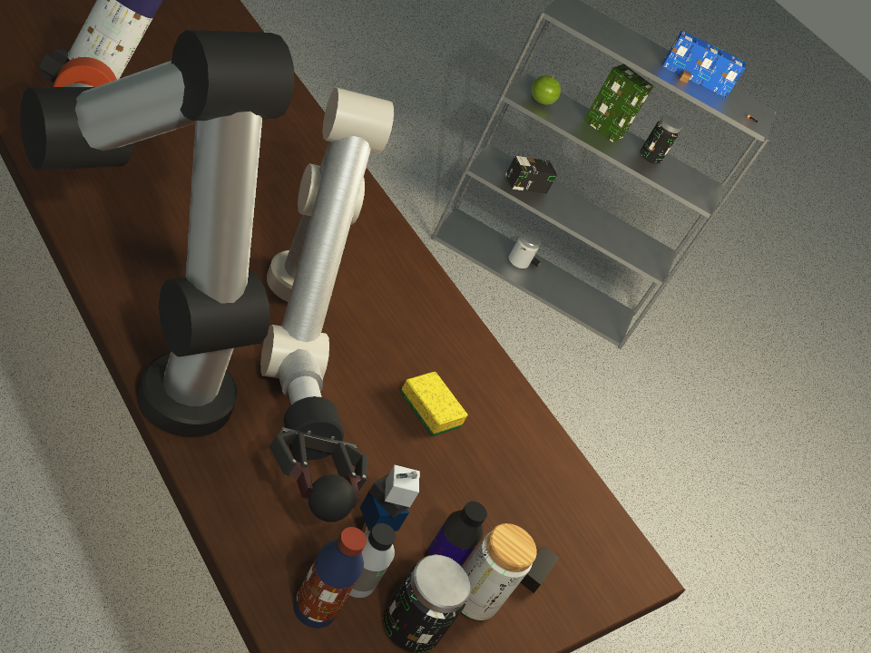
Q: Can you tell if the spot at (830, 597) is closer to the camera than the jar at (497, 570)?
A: No.
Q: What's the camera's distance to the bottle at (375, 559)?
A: ~1.23 metres.
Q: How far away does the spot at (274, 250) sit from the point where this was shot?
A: ~1.67 metres.
